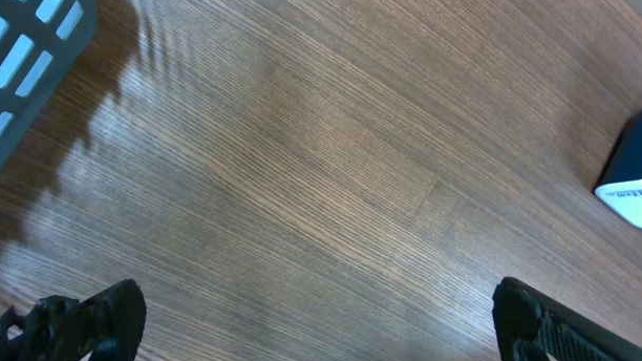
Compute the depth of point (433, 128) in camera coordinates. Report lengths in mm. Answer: 295 mm
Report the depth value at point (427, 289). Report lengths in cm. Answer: 29.2 cm
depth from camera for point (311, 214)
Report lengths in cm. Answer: 26.6 cm
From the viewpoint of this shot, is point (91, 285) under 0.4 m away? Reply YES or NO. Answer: YES
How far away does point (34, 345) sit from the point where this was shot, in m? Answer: 0.061 m
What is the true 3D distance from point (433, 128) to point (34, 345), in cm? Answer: 28.8 cm
